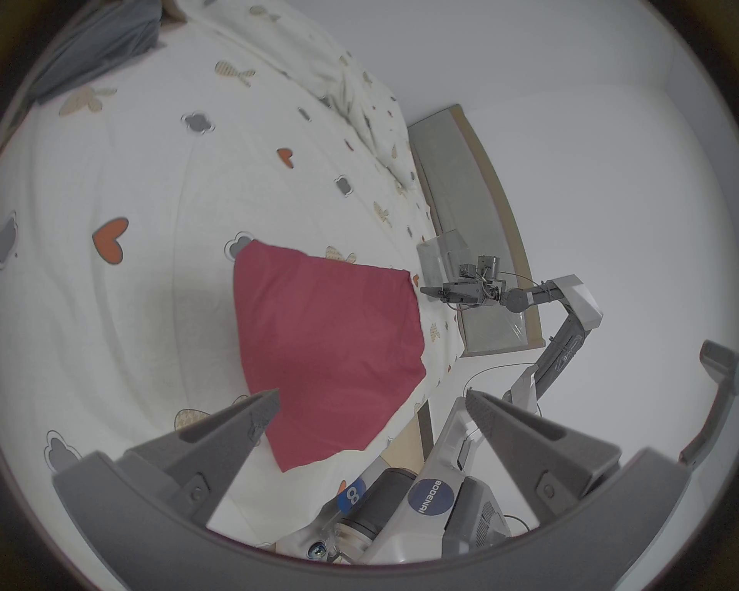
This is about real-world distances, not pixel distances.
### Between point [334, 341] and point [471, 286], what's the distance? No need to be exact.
14 in

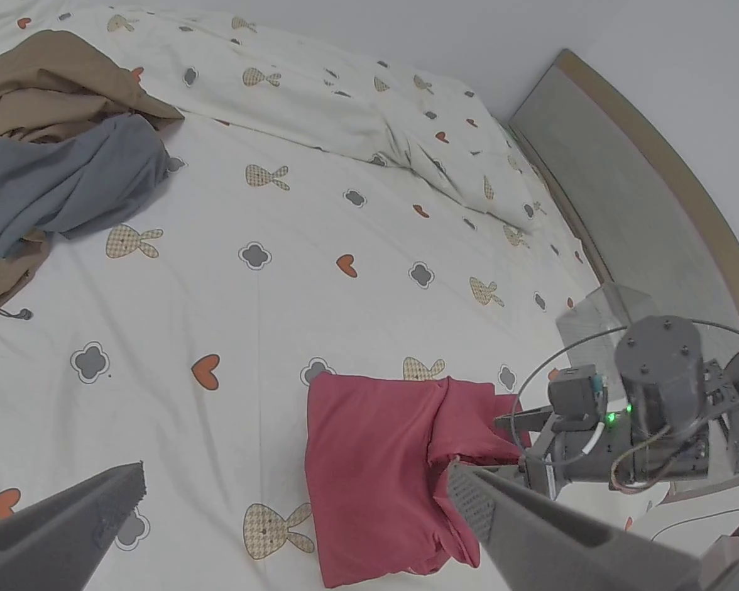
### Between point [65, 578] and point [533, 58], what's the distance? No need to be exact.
64 in

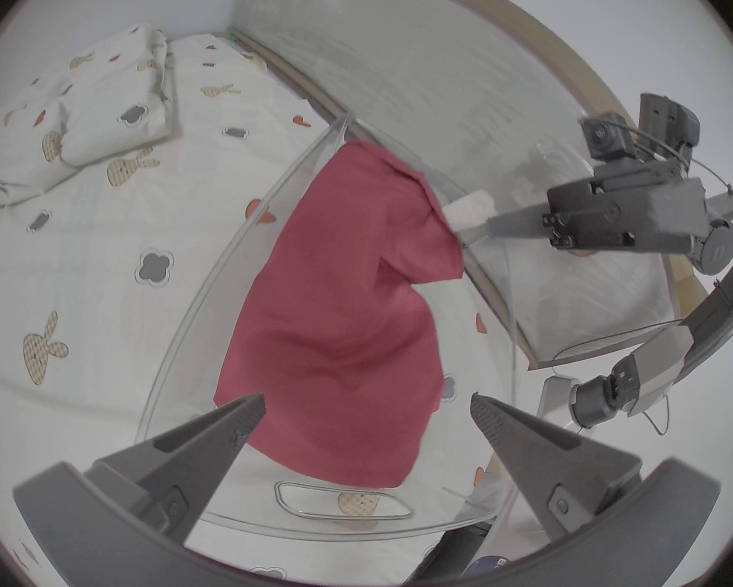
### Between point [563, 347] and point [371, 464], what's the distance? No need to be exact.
18 in

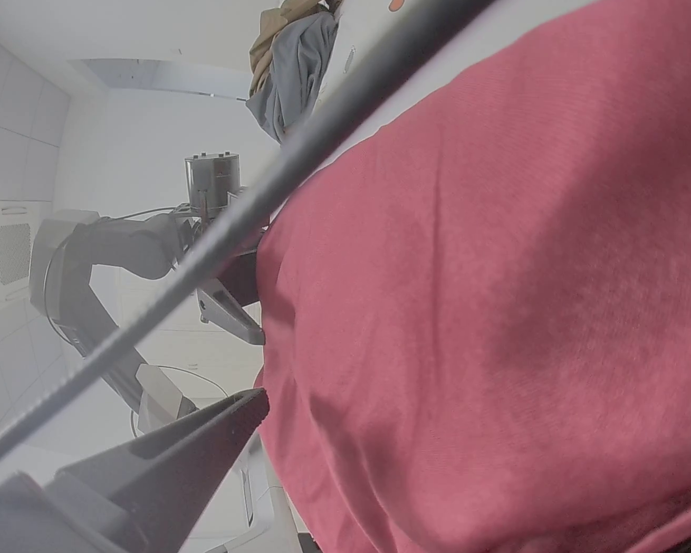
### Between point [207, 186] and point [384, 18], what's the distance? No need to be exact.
10 in

